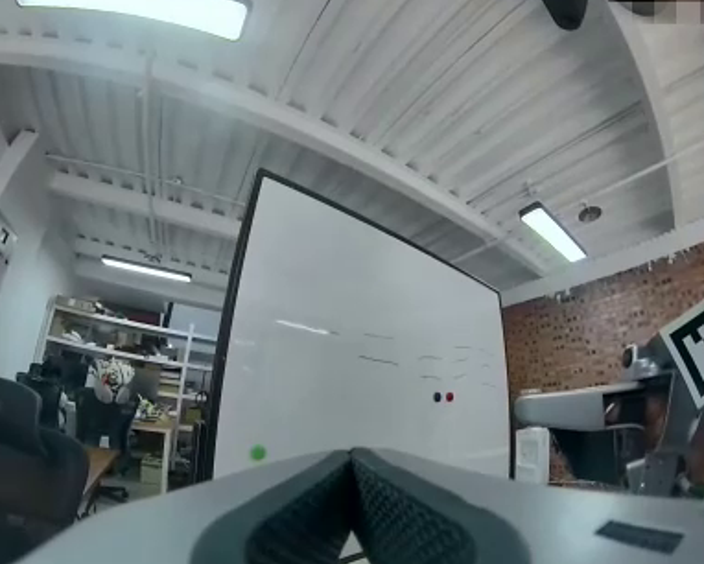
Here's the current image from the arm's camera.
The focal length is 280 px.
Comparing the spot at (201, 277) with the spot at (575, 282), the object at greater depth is the spot at (201, 277).
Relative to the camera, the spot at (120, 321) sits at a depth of 3.40 m.
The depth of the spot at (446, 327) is 0.98 m.
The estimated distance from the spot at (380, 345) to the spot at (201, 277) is 4.49 m.
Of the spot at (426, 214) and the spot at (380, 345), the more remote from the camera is the spot at (426, 214).
